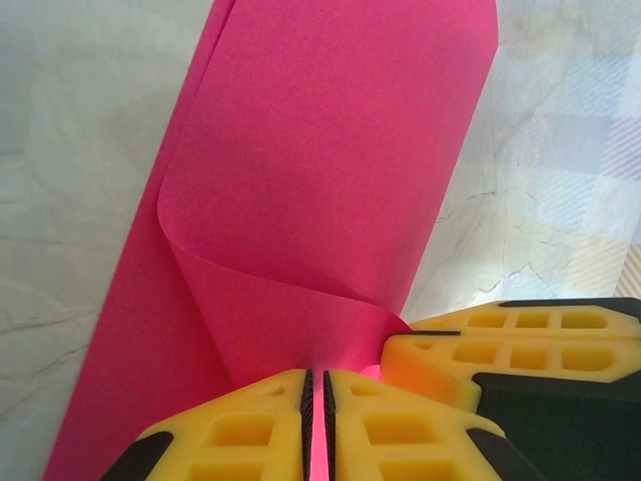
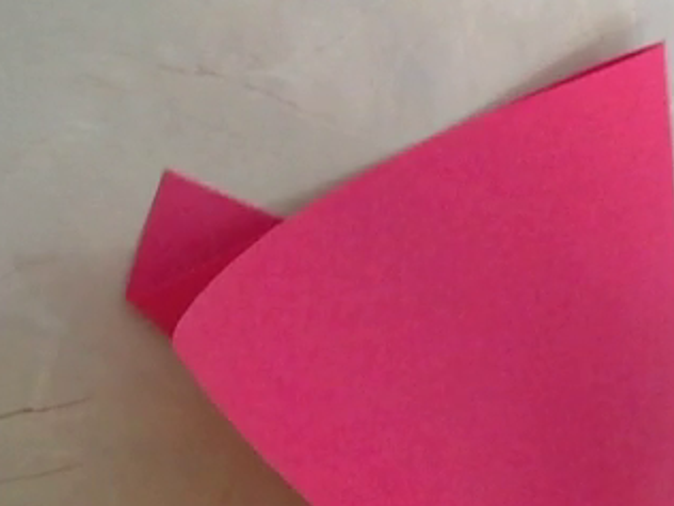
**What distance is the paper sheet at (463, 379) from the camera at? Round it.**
4 inches.

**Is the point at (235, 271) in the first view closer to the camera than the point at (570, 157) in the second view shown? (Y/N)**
Y.

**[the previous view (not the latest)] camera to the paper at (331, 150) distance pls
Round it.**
4 inches.

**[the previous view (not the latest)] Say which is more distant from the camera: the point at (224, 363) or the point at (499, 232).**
The point at (499, 232).

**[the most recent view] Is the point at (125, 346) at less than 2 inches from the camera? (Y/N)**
N.

